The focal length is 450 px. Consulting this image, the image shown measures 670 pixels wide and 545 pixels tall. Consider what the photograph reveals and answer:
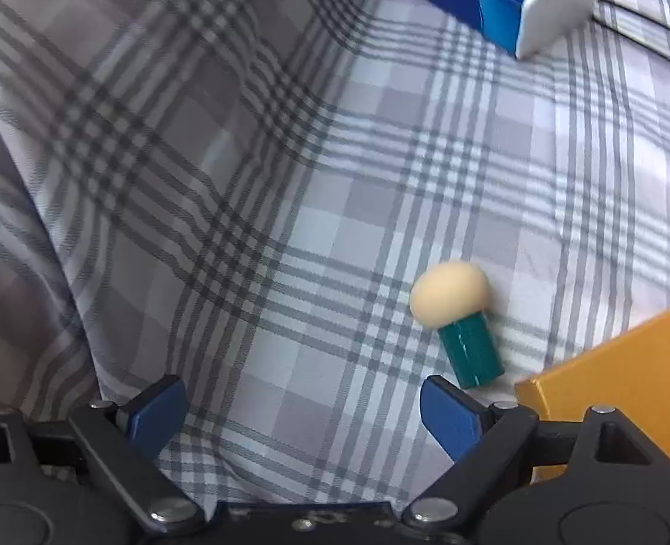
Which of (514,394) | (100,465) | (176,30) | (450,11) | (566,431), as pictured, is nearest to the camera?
(100,465)

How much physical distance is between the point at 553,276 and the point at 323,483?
5.99 inches

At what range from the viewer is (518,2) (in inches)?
8.32

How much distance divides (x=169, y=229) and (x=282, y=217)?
0.073 m

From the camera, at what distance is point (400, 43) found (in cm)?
27.6

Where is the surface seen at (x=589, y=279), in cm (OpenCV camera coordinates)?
(13.2, 0.3, 20.4)

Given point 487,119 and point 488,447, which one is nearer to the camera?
point 488,447

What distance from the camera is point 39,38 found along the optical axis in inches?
4.86

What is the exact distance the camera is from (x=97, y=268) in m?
0.140

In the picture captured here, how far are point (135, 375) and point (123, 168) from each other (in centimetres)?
8.3

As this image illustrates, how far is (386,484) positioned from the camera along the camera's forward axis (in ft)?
0.621

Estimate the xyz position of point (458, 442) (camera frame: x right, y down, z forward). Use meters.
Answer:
(0.034, 0.046, 0.112)

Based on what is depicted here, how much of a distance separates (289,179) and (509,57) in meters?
0.171

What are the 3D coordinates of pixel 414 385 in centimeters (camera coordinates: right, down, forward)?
(3.7, 5.2, 20.3)

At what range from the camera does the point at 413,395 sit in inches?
7.93

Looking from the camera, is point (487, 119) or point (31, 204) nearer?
point (31, 204)

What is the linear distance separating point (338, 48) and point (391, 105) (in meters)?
0.057

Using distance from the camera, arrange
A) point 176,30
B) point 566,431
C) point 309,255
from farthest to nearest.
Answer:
point 309,255 → point 176,30 → point 566,431

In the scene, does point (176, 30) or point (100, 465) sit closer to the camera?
point (100, 465)

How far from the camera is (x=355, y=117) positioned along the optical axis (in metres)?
0.258

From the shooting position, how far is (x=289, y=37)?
23.6 cm

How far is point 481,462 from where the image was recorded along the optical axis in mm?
73

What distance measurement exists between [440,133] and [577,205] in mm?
88
